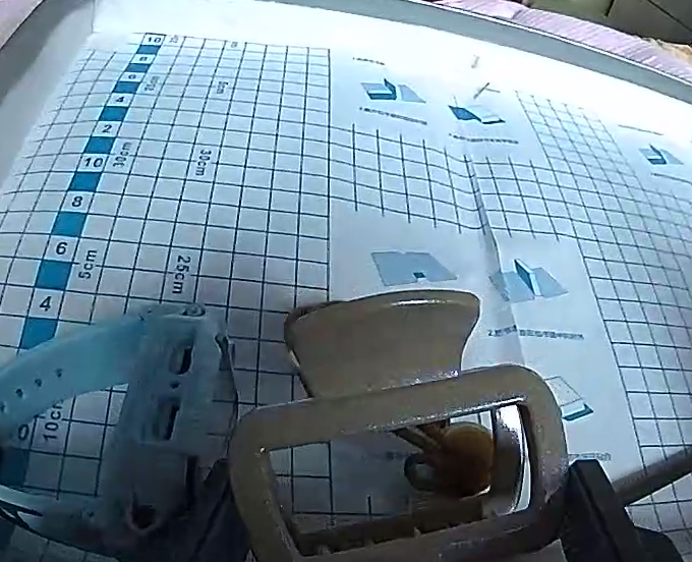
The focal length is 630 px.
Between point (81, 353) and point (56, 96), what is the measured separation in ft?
0.455

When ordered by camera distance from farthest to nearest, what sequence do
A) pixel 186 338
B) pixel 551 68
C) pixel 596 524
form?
pixel 551 68 > pixel 186 338 > pixel 596 524

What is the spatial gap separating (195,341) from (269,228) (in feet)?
0.262

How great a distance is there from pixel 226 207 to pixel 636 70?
237 mm

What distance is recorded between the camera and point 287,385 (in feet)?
0.539

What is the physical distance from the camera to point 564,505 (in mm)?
103

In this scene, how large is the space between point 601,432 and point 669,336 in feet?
0.191

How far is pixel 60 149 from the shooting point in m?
0.205

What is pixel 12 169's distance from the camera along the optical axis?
0.196 meters

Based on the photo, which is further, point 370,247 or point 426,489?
point 370,247

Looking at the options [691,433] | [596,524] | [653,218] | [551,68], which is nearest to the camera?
[596,524]

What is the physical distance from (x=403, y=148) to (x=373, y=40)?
0.244 ft

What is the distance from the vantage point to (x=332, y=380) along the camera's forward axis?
132 millimetres

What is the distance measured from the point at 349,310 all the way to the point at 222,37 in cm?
19.8

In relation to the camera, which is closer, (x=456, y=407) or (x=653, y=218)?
(x=456, y=407)

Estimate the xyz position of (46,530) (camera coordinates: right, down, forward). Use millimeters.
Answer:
(-60, 48, 106)

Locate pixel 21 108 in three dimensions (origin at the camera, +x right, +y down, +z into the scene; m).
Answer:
(-0.122, -0.065, 0.206)

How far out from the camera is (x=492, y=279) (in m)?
0.208

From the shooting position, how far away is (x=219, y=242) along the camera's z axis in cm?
19.1

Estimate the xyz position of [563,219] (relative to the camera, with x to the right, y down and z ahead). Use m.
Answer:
(0.086, -0.025, 0.237)

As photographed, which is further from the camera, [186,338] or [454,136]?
[454,136]

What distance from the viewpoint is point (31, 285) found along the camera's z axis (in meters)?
0.166

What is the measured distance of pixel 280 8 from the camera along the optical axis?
0.272 meters
